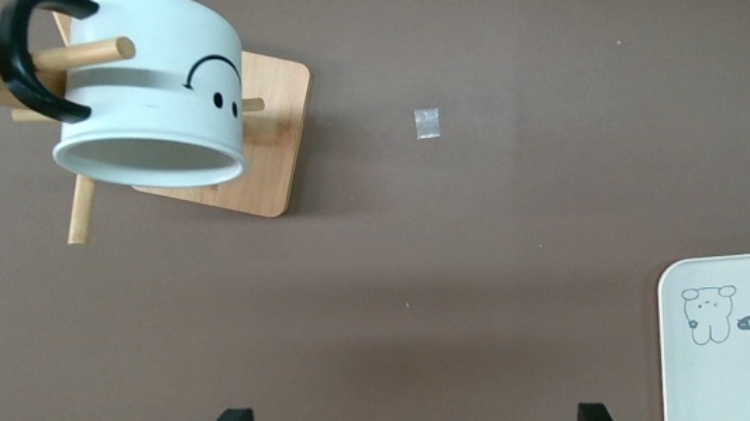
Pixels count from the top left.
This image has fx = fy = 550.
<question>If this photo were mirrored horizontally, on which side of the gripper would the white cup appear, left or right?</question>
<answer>right</answer>
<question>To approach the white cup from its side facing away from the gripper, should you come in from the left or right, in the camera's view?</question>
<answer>left</answer>
